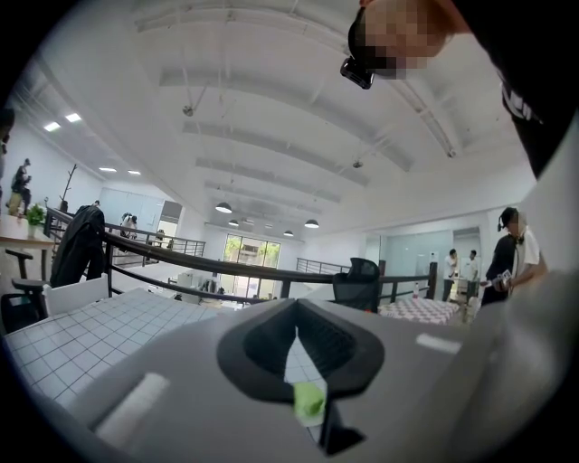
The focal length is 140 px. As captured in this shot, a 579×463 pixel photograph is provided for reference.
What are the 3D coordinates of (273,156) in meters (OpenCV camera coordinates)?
(-0.476, -1.998, 3.380)

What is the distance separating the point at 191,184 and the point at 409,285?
7.765m

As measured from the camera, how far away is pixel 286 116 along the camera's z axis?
218.3 centimetres

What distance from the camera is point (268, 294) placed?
5.265 meters

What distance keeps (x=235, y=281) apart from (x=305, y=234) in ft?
12.037

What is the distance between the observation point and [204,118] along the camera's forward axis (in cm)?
218.7

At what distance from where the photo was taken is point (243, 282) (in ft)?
17.710

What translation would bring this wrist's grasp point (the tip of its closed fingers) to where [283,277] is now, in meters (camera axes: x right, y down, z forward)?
(-0.062, 0.269, 0.811)

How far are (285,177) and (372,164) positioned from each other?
2605mm

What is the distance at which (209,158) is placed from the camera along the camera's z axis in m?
3.399

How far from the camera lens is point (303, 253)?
650.9 cm

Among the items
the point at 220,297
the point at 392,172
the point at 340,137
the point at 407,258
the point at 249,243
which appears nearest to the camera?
the point at 220,297

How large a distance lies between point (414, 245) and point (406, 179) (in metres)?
2.419

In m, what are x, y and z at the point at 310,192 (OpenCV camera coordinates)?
(0.666, -1.345, 4.568)

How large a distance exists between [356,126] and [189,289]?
333.3 centimetres

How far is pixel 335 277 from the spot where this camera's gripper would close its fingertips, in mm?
876

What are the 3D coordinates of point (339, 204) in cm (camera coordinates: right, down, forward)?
(191.2, -104.4, 518.0)

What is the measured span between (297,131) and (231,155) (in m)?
2.013

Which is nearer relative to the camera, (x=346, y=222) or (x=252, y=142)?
(x=252, y=142)

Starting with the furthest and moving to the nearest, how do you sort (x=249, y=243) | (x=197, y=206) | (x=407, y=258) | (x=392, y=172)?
1. (x=249, y=243)
2. (x=197, y=206)
3. (x=407, y=258)
4. (x=392, y=172)

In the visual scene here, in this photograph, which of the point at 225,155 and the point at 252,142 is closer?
the point at 252,142

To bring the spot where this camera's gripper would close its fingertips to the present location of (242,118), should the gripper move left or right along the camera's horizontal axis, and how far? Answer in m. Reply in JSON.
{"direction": "left", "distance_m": 1.026}

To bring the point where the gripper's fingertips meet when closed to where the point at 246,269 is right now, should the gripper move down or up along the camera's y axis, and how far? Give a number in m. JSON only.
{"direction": "down", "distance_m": 0.200}

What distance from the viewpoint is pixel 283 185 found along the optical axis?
14.331 feet

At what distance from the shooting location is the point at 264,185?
4.569 metres

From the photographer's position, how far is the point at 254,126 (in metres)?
2.492
